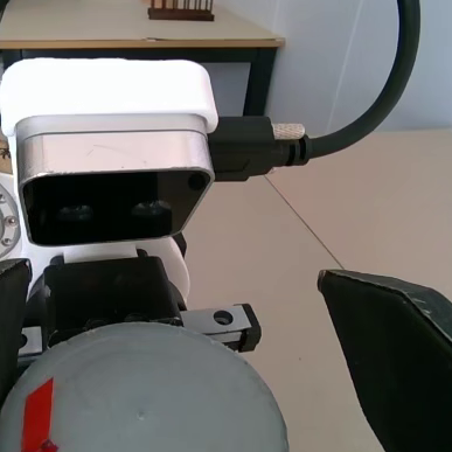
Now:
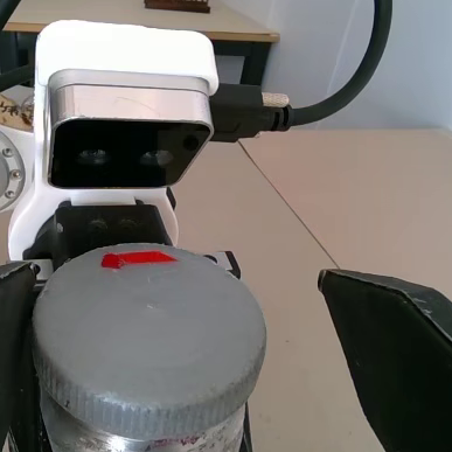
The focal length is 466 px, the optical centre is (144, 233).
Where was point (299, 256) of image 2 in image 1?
[310, 269]
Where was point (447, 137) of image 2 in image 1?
out of view
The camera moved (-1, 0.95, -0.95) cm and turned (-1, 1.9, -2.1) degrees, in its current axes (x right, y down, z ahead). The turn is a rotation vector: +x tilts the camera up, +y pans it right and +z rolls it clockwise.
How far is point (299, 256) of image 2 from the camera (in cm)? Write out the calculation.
In image 1: (310, 269)
Lens distortion: small
Without the rotation = (310, 269) rotated by (1, -1.9, 2.1) degrees = (291, 266)
Disparity in y = 266 − 256 = 10 px
Pixels from centre = 266 − 233 = 33 px
Depth = (focal length × move down − pixels from centre × move ahead) ÷ disparity = (466 × 0.95 − 33 × (-0.95)) ÷ 10 = (442.7 − (-31.35)) ÷ 10 = 474.05 ÷ 10 = 47.4 cm
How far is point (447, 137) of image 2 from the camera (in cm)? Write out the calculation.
In image 1: out of view, so can't triangulate
Depth ≈ 78.9 cm
